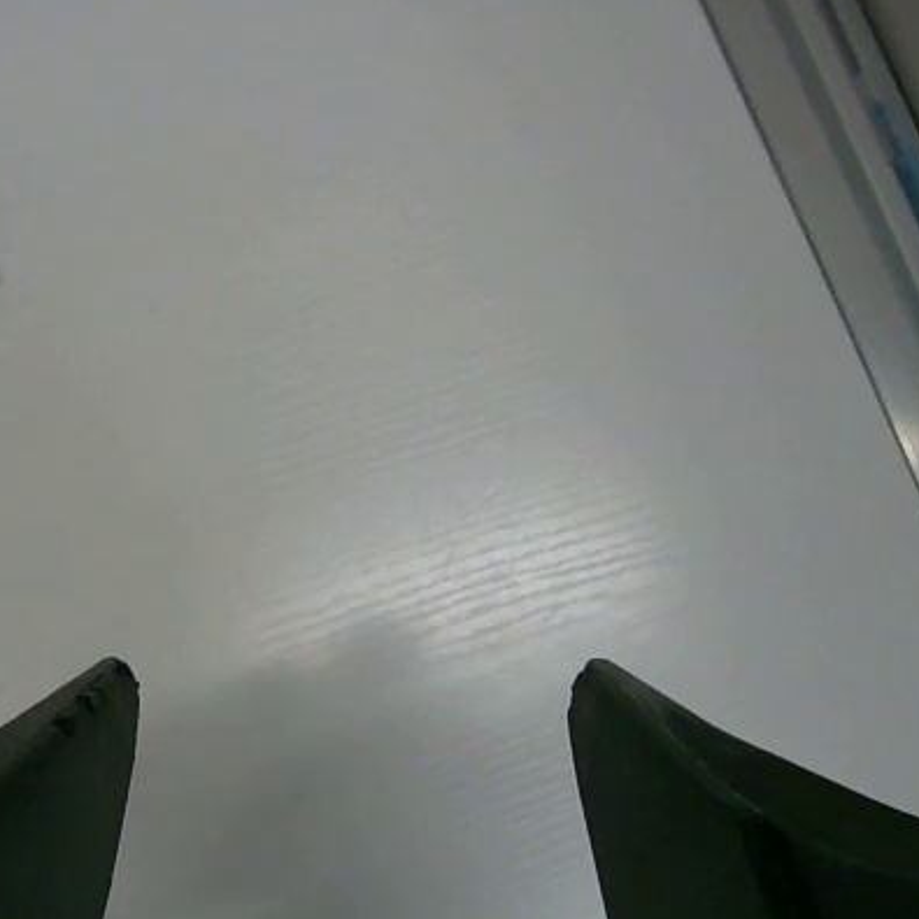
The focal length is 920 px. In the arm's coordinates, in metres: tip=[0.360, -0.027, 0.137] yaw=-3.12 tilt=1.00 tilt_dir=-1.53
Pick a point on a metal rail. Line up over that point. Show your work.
Metal rail: at (913, 324)
Where the gripper would land: (367, 684)
Offset right in the picture: about 0.195 m
Offset up in the picture: about 0.125 m
Picture right, in the arm's axes = (cos(yaw), sin(yaw)) = (cos(-3.12), sin(-3.12)) = (-1.000, -0.022)
Picture up, in the arm's axes = (-sin(yaw), cos(yaw)) = (0.022, -1.000)
Move = offset right * picture right + offset up * picture up = 0.195 * (-1.000, -0.022) + 0.125 * (0.022, -1.000) = (-0.192, -0.129) m
Goal = tip + move = (0.360, -0.027) + (-0.192, -0.129) = (0.168, -0.156) m
Distance to move = sqrt((-0.192)^2 + (-0.129)^2) = 0.231 m
Lined up before moving (within 0.02 m)? 0.231 >= 0.02, so no
